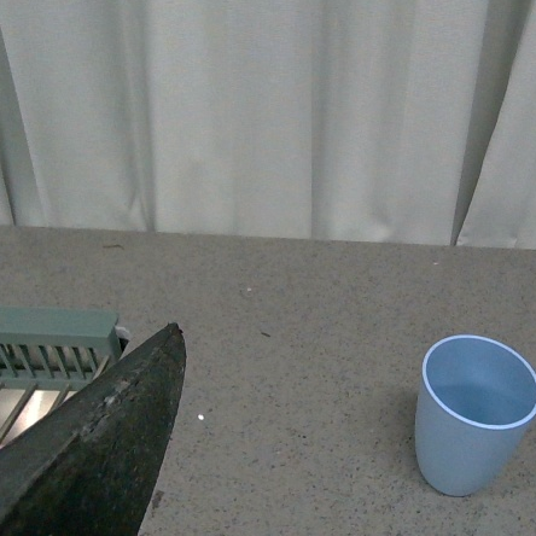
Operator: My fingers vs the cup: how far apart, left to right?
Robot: 10.0 cm to the right
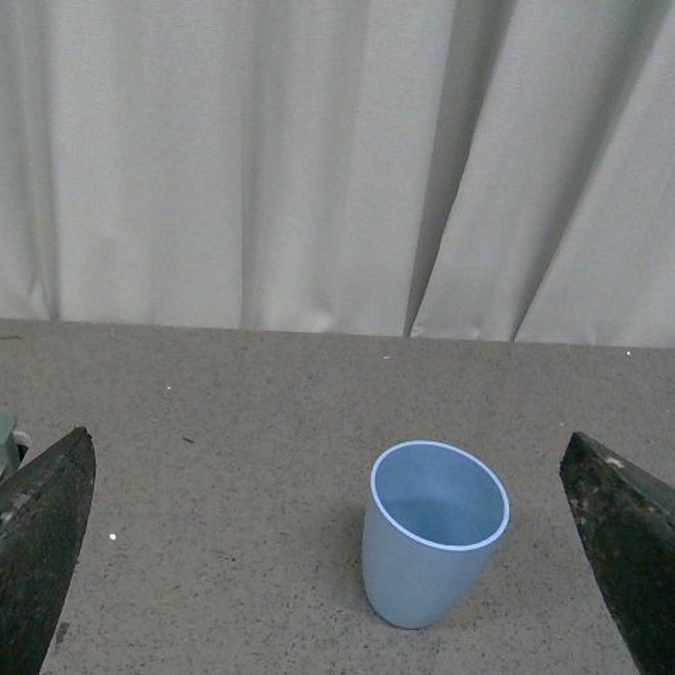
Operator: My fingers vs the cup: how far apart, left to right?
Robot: 9.9 cm to the right
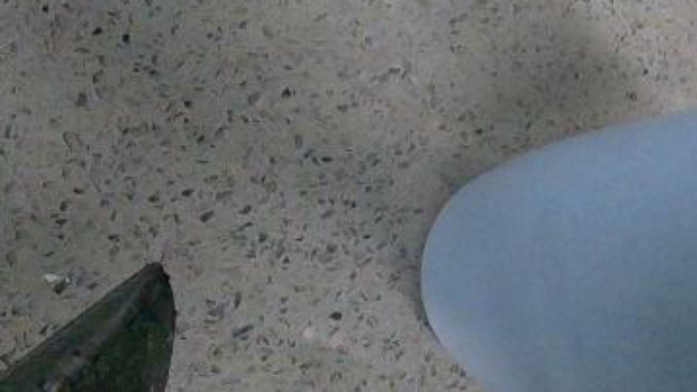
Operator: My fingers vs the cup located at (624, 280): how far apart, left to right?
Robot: 1.9 cm to the right
